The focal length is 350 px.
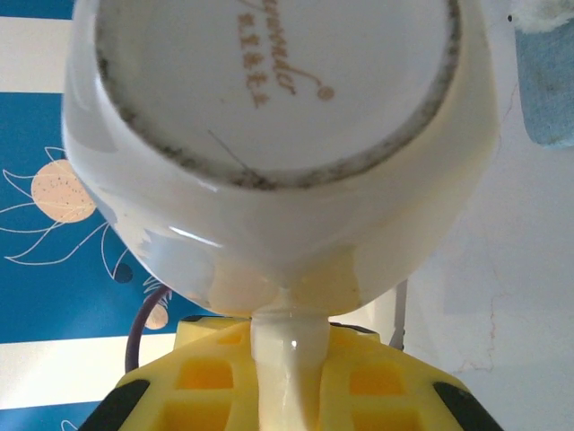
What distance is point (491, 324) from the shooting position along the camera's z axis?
39.1cm

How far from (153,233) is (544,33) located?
345mm

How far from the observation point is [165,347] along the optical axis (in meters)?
0.64

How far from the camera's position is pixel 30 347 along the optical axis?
605 mm

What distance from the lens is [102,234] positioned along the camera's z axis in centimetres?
59.0

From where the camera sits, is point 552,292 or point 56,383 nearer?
point 552,292

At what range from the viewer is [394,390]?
0.203 ft

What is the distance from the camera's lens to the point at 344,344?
7.7 centimetres

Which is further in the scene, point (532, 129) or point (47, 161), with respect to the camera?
point (47, 161)

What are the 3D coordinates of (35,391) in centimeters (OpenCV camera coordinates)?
(-44.2, 31.1, 61.8)

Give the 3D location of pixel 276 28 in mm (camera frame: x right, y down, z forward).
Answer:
(-1, -32, 60)

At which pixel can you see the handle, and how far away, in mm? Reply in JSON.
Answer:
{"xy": [285, 378], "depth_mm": 65}

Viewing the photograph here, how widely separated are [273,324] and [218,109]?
4.0 cm

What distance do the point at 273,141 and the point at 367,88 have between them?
19 mm

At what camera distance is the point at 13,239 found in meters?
0.57

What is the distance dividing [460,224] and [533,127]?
0.579ft

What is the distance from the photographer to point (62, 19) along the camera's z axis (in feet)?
1.74

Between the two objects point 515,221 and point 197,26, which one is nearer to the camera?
point 197,26
